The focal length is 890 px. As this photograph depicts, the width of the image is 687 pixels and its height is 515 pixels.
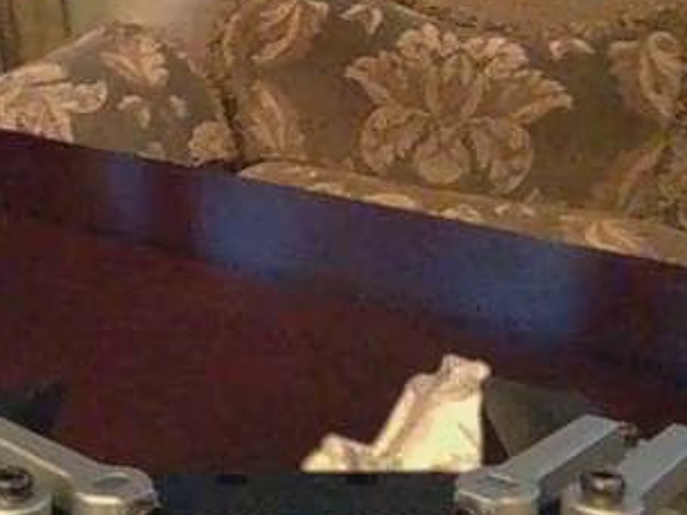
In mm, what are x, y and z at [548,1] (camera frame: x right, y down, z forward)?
(308, -392, 1363)

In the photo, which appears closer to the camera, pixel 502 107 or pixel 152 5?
pixel 502 107

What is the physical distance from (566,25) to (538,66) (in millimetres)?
90

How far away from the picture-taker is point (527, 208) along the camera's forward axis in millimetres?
1251

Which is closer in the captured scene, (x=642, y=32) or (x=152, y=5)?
(x=642, y=32)

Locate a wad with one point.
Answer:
[419,419]

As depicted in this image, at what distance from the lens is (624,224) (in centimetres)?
121.6

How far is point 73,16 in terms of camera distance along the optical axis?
2.612 meters

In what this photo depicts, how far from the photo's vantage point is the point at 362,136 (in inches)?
50.92

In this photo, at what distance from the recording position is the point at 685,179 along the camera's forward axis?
3.907ft

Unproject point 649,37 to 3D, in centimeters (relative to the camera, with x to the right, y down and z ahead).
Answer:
(41.2, -30.1, 123.6)

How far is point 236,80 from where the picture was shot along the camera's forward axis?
52.95 inches

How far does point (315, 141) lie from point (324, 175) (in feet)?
0.178

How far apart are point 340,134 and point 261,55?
172 millimetres

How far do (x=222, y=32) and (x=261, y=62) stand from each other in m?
0.106

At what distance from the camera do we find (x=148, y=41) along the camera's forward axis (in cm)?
130.2

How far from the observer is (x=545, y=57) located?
49.40 inches
